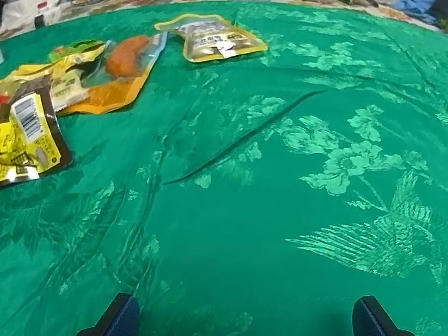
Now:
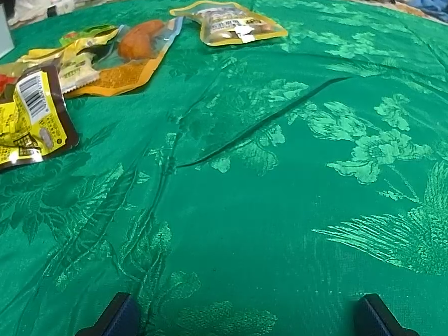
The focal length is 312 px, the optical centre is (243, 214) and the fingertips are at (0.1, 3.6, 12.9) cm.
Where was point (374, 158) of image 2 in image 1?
[344, 170]
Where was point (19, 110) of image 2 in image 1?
[15, 131]
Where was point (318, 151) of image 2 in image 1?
[292, 165]
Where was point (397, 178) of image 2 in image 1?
[366, 189]
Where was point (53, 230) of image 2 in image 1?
[53, 244]
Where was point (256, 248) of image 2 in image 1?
[234, 257]
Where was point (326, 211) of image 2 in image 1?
[297, 222]
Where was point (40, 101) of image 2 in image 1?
[35, 123]
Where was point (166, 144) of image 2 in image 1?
[153, 162]
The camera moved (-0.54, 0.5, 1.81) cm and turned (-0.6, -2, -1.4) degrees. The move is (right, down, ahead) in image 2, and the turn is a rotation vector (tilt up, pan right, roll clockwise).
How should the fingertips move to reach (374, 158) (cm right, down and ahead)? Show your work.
In image 1: (344, 170)
Lens distortion: too large to triangulate
Depth by eye ≈ 17.5 cm
Right of the camera ≈ 7.9 cm
Down from the camera ≈ -3.4 cm
Offset = (right, down, depth) - fingertips = (7.9, -3.4, 17.5) - (0.1, 3.6, 12.9) = (7.8, -7.0, 4.6) cm
Would closing now pinch that exact spot? no
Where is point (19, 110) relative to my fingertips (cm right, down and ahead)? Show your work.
In image 1: (15, 131)
Lens distortion: too large to triangulate
Depth by eye ≈ 17.0 cm
Right of the camera ≈ -16.0 cm
Down from the camera ≈ -7.4 cm
Offset = (right, down, depth) - fingertips = (-16.0, -7.4, 17.0) - (0.1, 3.6, 12.9) = (-16.1, -11.0, 4.1) cm
Would closing now pinch that exact spot? no
